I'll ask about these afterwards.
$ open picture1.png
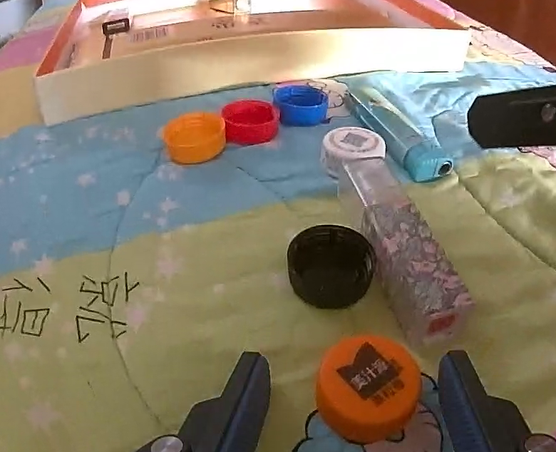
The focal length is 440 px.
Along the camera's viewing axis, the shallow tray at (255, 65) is 25.9 centimetres out.
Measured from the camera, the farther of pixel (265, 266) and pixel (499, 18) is pixel (499, 18).
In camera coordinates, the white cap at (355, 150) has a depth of 19.1 centimetres.
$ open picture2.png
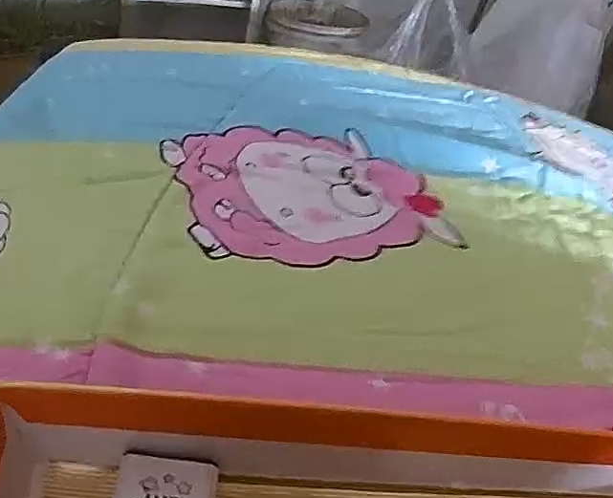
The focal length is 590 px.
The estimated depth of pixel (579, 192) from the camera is 30.7 centimetres.
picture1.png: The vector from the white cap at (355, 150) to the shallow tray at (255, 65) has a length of 10.7 centimetres.
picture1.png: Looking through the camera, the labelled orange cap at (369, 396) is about 10.8 centimetres away.
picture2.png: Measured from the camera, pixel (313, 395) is 17.2 centimetres away.
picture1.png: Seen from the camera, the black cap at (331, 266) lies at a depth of 14.8 centimetres.
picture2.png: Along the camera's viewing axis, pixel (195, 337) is 18.3 centimetres out.
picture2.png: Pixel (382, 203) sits 25.8 centimetres from the camera.
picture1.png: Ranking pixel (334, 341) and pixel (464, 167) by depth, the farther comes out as pixel (464, 167).
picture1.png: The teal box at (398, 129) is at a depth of 21.2 centimetres.
